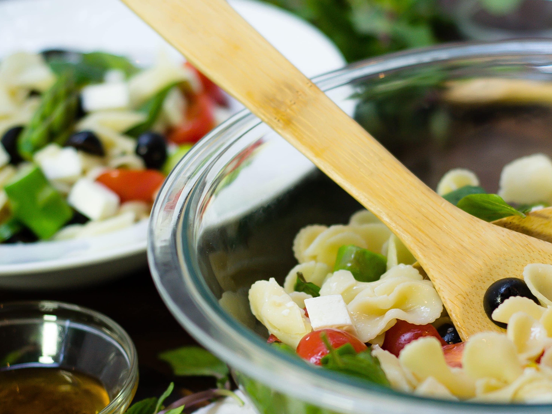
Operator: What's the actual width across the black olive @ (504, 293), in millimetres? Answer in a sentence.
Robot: Side to side, the width of the black olive @ (504, 293) is about 20 millimetres.
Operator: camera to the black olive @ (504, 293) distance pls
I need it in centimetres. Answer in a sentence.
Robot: From the lens, the black olive @ (504, 293) is about 44 centimetres away.
